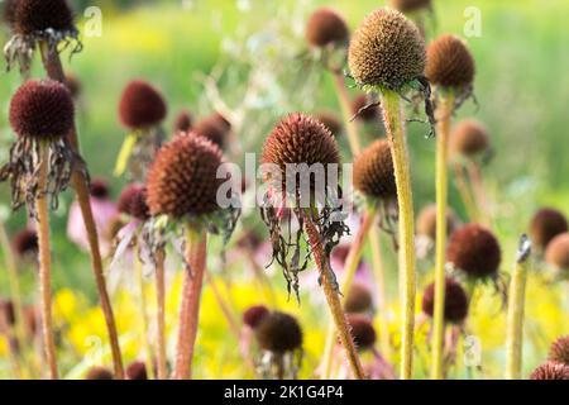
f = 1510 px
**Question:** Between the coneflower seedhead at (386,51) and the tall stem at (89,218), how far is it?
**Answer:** 157mm

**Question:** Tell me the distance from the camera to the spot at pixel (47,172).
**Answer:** 618mm

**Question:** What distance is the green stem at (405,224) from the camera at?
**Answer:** 540mm

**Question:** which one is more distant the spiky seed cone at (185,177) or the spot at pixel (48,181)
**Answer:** the spot at pixel (48,181)

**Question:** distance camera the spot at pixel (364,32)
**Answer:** 549mm

